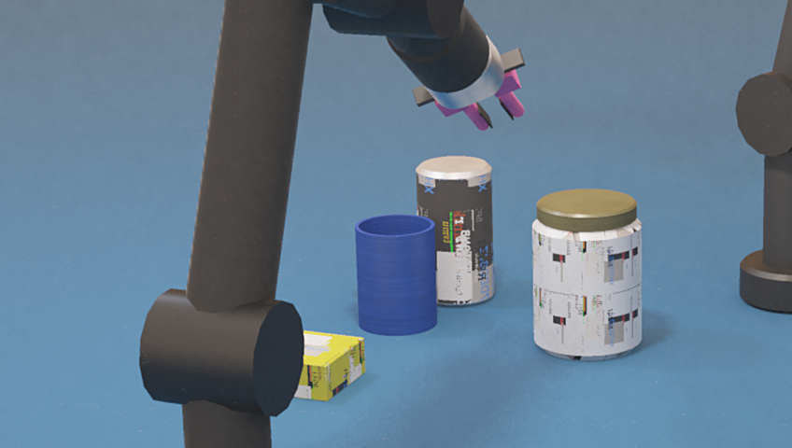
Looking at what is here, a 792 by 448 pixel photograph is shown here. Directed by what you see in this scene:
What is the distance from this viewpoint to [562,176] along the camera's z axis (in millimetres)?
2321

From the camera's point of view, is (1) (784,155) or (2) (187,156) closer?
(1) (784,155)

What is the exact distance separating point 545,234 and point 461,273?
161mm

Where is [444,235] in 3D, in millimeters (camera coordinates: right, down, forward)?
(42, 10, 1888)

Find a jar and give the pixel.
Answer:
[586, 274]

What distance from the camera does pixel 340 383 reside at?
67.51 inches

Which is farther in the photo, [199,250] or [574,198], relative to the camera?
[574,198]

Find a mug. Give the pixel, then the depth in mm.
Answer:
[396,274], 1826 mm

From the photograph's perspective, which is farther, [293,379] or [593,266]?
[593,266]

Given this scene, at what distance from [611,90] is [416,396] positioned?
1084 millimetres

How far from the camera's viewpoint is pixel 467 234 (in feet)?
6.192

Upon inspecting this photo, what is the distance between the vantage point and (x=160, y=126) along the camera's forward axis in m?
2.601

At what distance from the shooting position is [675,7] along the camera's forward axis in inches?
126.89

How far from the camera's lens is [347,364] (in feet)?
5.658

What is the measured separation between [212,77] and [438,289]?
3.350 ft

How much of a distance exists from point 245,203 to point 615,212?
1.698ft

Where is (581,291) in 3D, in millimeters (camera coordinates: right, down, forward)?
(148, 54, 1746)

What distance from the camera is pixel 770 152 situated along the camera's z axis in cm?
183.7

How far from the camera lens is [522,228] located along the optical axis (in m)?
2.139
